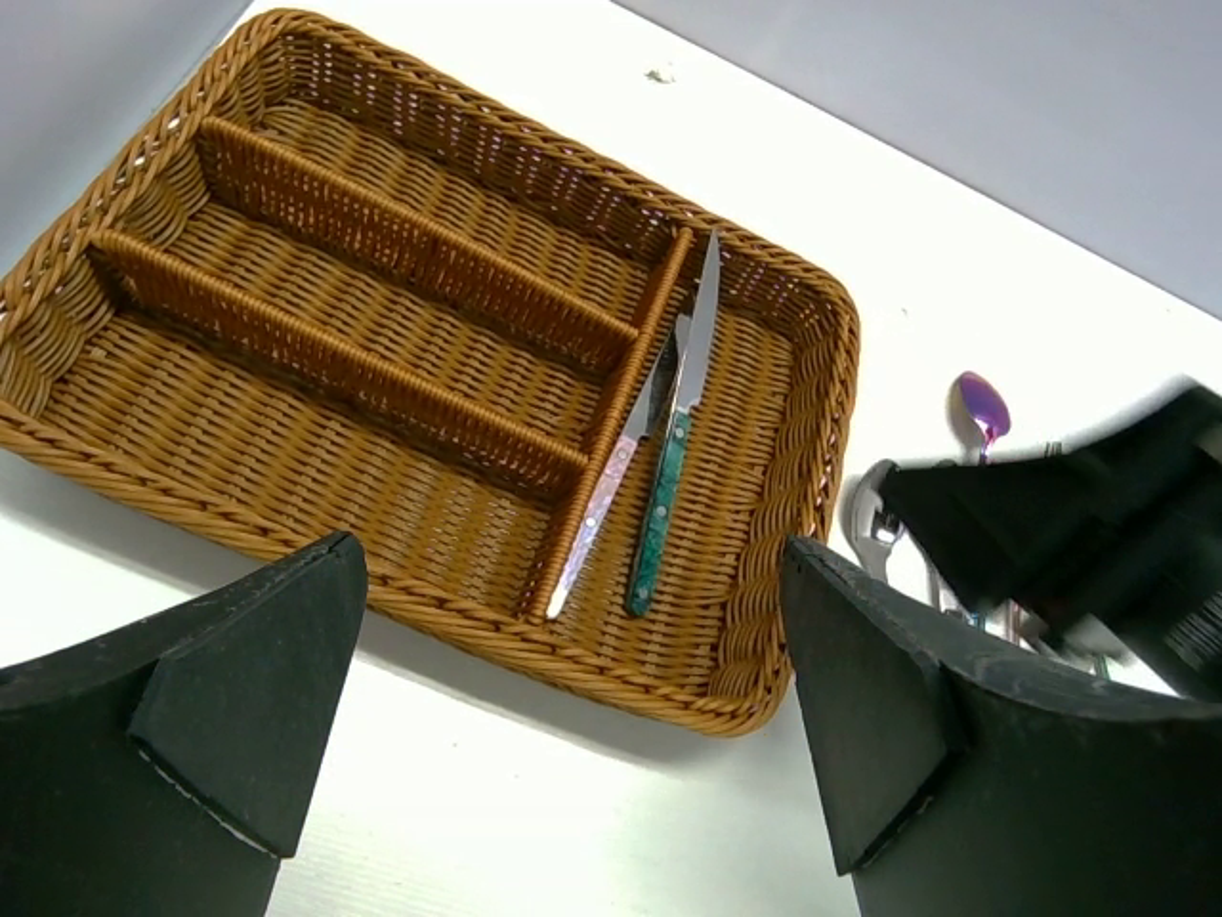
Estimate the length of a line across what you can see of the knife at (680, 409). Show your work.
Actual size ≈ 22.9 cm
Edges: (643, 615), (712, 233)
Apparent size = √((712 − 643)² + (615 − 233)²) = 388 px
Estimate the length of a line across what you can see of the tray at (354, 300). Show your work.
Actual size ≈ 39.7 cm
Edges: (81, 199), (827, 519)
Apparent size = √((827 − 81)² + (519 − 199)²) = 812 px
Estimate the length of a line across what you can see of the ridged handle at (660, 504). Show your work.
Actual size ≈ 11.6 cm
Edges: (636, 613), (681, 410)
Apparent size = √((681 − 636)² + (613 − 410)²) = 208 px
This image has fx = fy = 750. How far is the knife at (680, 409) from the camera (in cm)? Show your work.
Depth = focal length × actual size ÷ apparent size = 750 × 22.9 ÷ 388 = 44.3 cm
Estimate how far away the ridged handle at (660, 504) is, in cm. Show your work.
Depth = focal length × actual size ÷ apparent size = 750 × 11.6 ÷ 208 = 41.8 cm
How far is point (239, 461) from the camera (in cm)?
37.2
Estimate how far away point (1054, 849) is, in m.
0.062
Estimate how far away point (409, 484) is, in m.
0.394
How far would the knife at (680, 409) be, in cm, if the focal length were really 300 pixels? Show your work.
Depth = focal length × actual size ÷ apparent size = 300 × 22.9 ÷ 388 = 17.7 cm
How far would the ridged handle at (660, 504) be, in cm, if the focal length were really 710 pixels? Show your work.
Depth = focal length × actual size ÷ apparent size = 710 × 11.6 ÷ 208 = 39.6 cm
